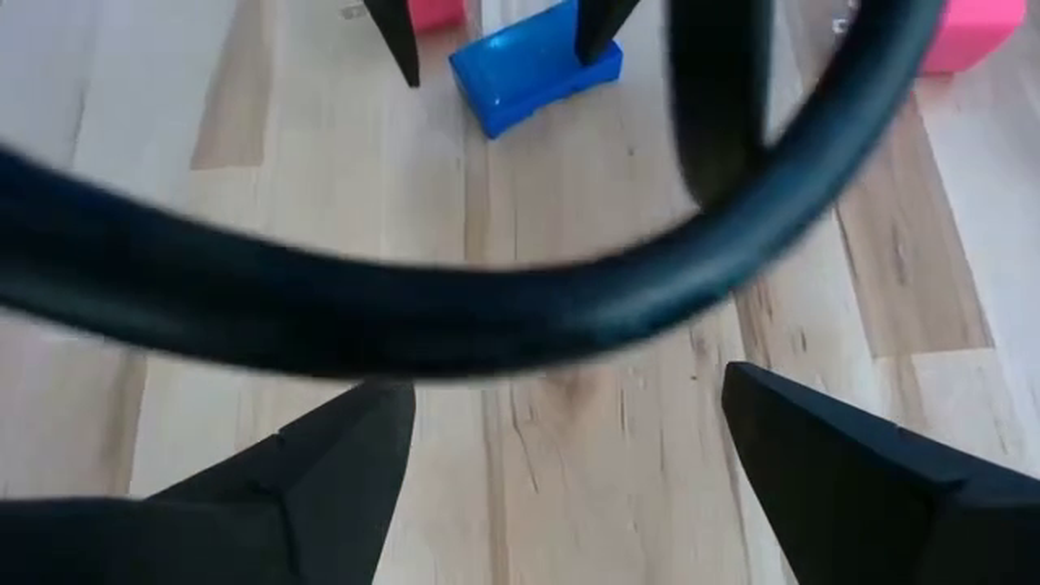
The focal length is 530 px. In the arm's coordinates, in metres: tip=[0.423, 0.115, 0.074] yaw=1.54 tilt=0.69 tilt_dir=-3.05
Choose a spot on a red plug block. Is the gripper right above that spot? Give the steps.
Red plug block: at (969, 31)
Going straight down, the gripper lands at: (582, 420)
Gap right in the picture ~ 0.145 m
Gap up in the picture ~ 0.137 m
Picture right, in the arm's axes = (cos(yaw), sin(yaw)) = (cos(1.54), sin(1.54)) = (0.031, 1.000)
Picture up, in the arm's axes = (-sin(yaw), cos(yaw)) = (-1.000, 0.031)
Move = gap right * picture right + gap up * picture up = 0.145 * (0.031, 1.000) + 0.137 * (-1.000, 0.031) = (-0.133, 0.149) m
New position = tip + move = (0.423, 0.115) + (-0.133, 0.149) = (0.290, 0.264) m
Length of the move = sqrt((-0.133)**2 + 0.149**2) = 0.200 m
Lined up (within 0.02 m)? 0.200 >= 0.02, so no
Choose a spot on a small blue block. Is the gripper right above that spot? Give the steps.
Small blue block: at (517, 67)
Going straight down, the gripper lands at: (582, 420)
Gap right in the picture ~ -0.022 m
Gap up in the picture ~ 0.133 m
Picture right, in the arm's axes = (cos(yaw), sin(yaw)) = (cos(1.54), sin(1.54)) = (0.031, 1.000)
Picture up, in the arm's axes = (-sin(yaw), cos(yaw)) = (-1.000, 0.031)
Move = gap right * picture right + gap up * picture up = -0.022 * (0.031, 1.000) + 0.133 * (-1.000, 0.031) = (-0.134, -0.018) m
New position = tip + move = (0.423, 0.115) + (-0.134, -0.018) = (0.289, 0.097) m
Length of the move = sqrt((-0.134)**2 + (-0.018)**2) = 0.135 m
Lined up (within 0.02 m)? 0.135 >= 0.02, so no
